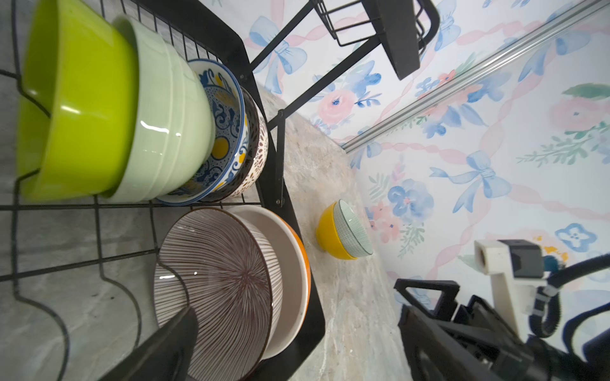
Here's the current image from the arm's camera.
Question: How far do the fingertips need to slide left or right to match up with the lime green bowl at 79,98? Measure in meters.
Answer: The lateral shift required before the jaws line up with the lime green bowl at 79,98 is 0.096 meters to the left.

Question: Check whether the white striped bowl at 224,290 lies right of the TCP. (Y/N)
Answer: N

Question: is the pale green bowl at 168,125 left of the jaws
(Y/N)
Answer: Y

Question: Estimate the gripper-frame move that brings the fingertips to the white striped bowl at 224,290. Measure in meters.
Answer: Using the gripper's own axes, the move from the fingertips to the white striped bowl at 224,290 is 0.063 meters to the left, 0.059 meters down and 0.062 meters forward.

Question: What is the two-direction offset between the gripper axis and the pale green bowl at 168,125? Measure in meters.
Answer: The in-plane displacement from the gripper axis to the pale green bowl at 168,125 amounts to 0.074 meters to the left and 0.066 meters up.

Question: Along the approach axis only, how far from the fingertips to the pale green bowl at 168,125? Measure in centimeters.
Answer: Projected onto the approach axis, the distance from the fingertips to the pale green bowl at 168,125 comes to 6.1 centimeters.

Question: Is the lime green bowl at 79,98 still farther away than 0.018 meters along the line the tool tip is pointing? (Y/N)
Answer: Y

